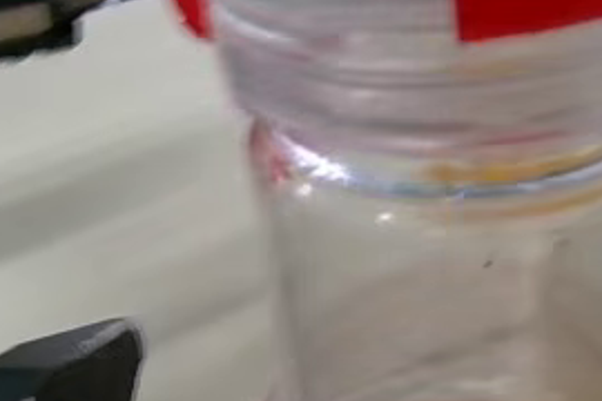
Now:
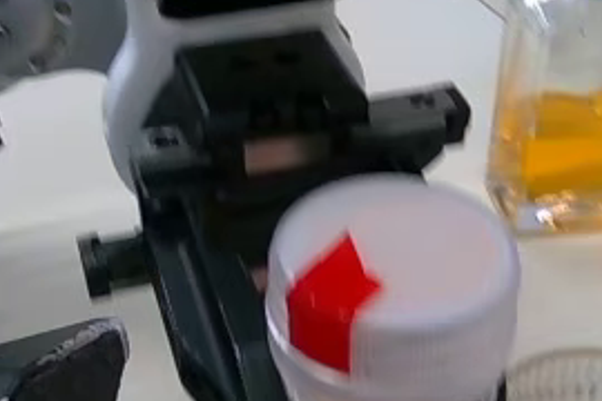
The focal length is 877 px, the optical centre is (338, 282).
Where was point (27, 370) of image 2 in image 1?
on the gripper
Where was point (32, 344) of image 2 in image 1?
on the gripper
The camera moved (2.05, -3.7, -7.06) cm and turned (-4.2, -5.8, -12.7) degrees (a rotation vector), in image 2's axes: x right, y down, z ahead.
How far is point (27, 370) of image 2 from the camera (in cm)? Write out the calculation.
In image 1: it moves with the camera, so can't triangulate
Depth by eye ~ 7.7 cm
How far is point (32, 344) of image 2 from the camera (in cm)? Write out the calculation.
In image 1: it moves with the camera, so can't triangulate
Depth by eye ~ 9.0 cm
